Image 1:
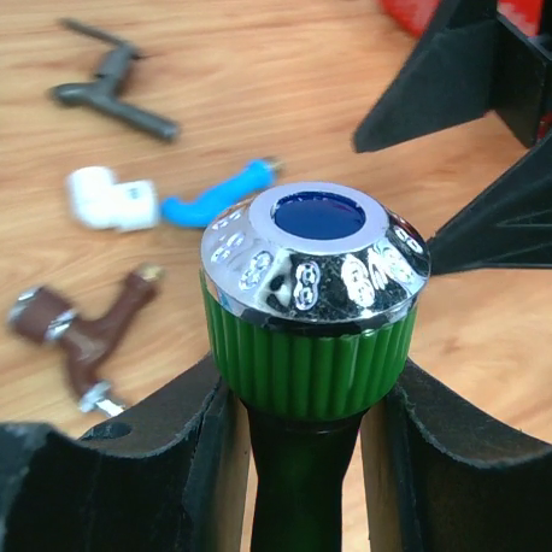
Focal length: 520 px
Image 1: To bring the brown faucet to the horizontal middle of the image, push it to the right.
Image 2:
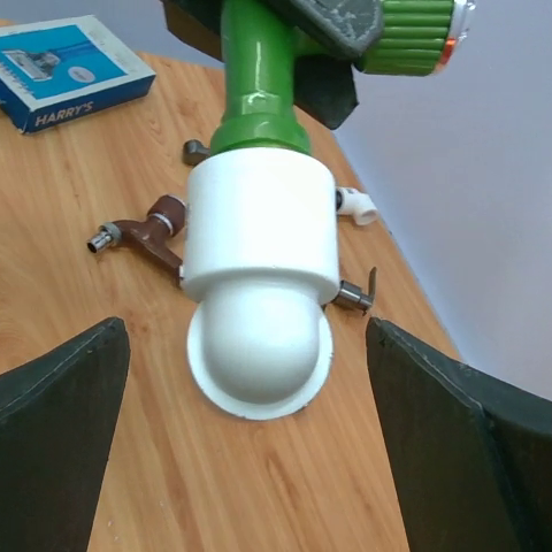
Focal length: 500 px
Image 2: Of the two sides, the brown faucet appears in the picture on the left.
